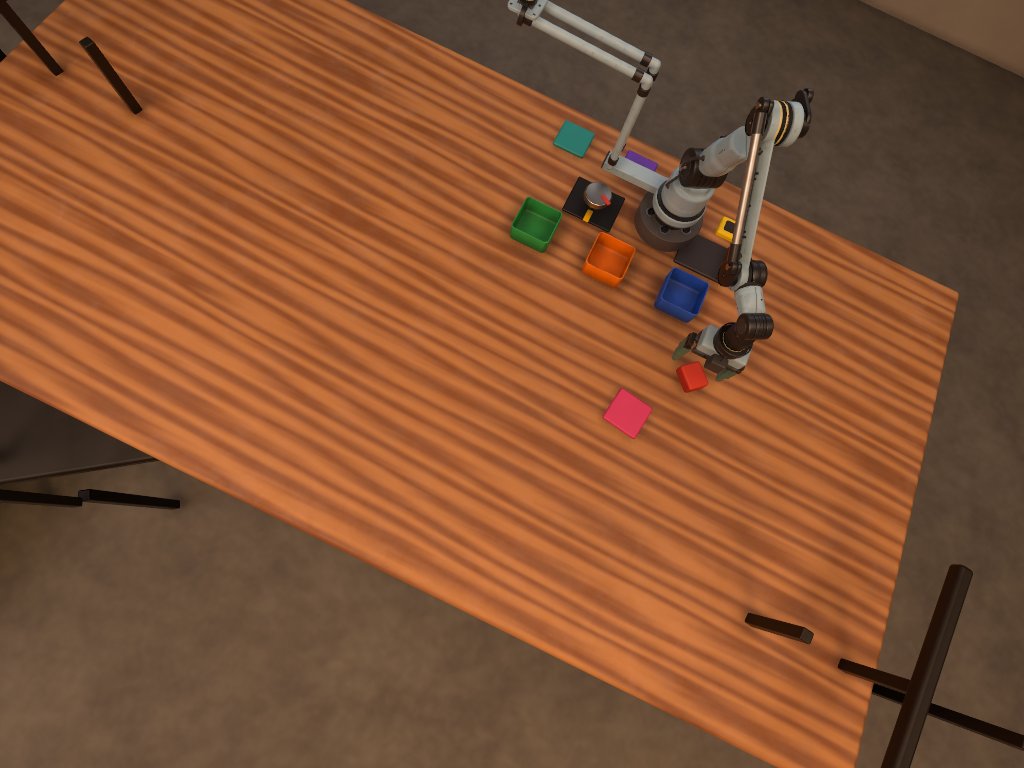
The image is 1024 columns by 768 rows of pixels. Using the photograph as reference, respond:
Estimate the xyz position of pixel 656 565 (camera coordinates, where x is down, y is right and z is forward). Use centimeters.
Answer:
(37.5, 29.9, 109.7)

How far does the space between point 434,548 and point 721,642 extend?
1.998ft

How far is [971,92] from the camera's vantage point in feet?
8.780

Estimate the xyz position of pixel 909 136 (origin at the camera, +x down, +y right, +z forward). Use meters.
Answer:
(-1.189, 1.910, 2.547)

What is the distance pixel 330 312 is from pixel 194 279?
0.978 ft

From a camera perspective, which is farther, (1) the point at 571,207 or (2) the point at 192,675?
(2) the point at 192,675

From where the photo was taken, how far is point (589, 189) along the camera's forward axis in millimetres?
1271

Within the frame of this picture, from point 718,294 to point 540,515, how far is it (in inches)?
27.06

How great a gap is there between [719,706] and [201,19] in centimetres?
197.2

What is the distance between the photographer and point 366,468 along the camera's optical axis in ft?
3.552

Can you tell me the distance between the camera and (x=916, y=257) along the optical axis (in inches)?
92.78

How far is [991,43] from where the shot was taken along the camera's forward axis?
2.683 meters

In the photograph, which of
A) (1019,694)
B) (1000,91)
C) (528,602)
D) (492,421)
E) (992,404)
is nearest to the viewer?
(528,602)

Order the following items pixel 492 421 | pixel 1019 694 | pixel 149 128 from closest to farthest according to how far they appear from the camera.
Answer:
pixel 492 421
pixel 149 128
pixel 1019 694

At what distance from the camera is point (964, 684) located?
187.4cm

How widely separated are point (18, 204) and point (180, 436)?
2.123ft

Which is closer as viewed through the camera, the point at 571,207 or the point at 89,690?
the point at 571,207

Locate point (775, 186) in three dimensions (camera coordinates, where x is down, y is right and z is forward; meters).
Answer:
(-0.884, 1.180, 2.374)

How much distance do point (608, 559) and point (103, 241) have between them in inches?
50.17

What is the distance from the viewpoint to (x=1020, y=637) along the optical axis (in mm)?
1943

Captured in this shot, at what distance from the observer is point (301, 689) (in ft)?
5.375

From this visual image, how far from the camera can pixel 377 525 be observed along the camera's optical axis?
3.462 feet
